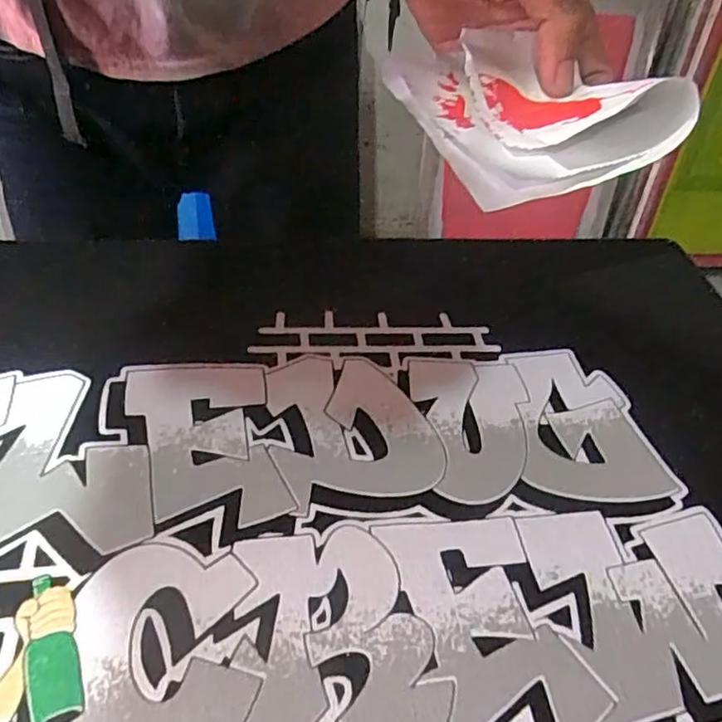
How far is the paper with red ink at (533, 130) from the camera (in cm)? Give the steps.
Edges: (420, 126), (698, 91)
Physical size ≈ 11.3 cm
Size in the image = √((698 - 420)² + (126 - 91)²) = 280 px
Focal length ≈ 640 px
Distance = focal length × physical size / size in the image = 640 × 11.3 / 280 = 25.8 cm
